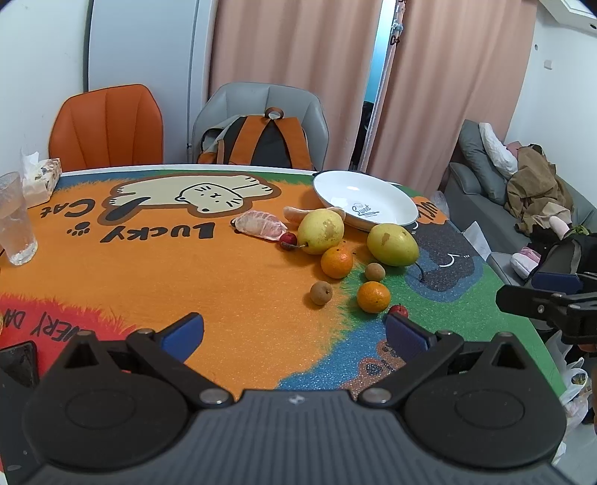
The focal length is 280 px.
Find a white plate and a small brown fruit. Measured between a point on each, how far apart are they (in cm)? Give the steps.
White plate: at (369, 201), depth: about 55.4 cm
Small brown fruit: at (320, 292), depth: about 31.4 cm
Difference across the image: about 19.3 cm
Depth difference = 55.4 - 31.4 = 24.0 cm
Distance = sqrt(difference across the image^2 + depth difference^2) = sqrt(19.3^2 + 24.0^2) = 30.8 cm
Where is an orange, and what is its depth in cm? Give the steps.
Position in the image: (372, 295)
Opposite edges: (373, 281), (373, 313)
Size in the image = 313 - 281 = 32 px
Real size: about 3.8 cm
Distance from the camera = focal length * real size / size in the image = 280 * 3.8 / 32 = 33.2 cm
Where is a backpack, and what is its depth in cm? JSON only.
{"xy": [268, 140], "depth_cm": 82.8}
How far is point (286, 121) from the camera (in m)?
0.851
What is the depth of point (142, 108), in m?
0.849
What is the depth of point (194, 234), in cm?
39.2
